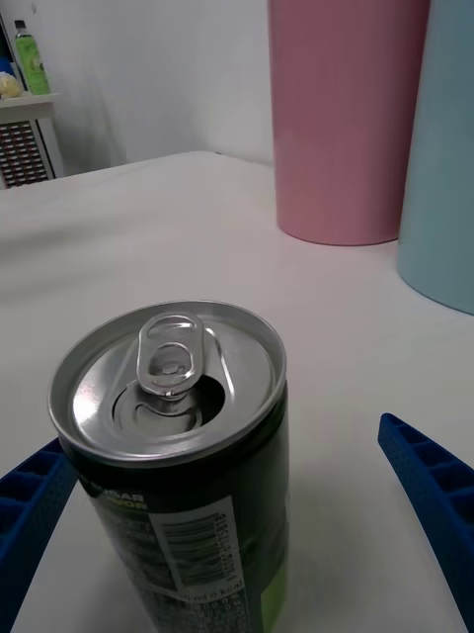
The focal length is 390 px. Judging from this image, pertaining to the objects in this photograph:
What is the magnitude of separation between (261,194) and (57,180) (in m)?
0.411

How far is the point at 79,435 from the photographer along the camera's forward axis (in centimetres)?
7.4

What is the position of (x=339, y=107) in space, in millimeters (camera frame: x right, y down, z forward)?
(85, -169, 307)

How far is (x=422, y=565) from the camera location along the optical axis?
14.0cm

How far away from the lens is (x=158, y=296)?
324 millimetres

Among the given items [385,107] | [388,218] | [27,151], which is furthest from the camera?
[27,151]

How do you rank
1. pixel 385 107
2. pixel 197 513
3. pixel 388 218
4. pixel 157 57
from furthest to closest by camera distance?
1. pixel 157 57
2. pixel 388 218
3. pixel 385 107
4. pixel 197 513

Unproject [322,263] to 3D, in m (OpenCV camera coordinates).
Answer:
(0.080, -0.050, 0.349)

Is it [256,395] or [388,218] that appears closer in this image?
[256,395]

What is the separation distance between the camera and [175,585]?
91 millimetres

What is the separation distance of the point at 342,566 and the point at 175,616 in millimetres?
69

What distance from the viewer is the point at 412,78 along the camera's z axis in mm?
289

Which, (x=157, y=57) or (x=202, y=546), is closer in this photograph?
(x=202, y=546)

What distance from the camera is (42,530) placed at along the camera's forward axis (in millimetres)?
104

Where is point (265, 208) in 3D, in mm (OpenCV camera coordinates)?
(41, -140, 489)

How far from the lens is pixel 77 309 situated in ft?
1.040

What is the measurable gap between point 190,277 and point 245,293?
0.060 metres

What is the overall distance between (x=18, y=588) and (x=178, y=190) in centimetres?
56.6

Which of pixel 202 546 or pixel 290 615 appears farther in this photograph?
pixel 290 615

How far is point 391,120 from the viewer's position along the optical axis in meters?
0.305

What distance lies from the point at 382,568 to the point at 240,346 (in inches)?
4.39

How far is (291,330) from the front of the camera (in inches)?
10.55

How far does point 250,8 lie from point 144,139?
2.066ft
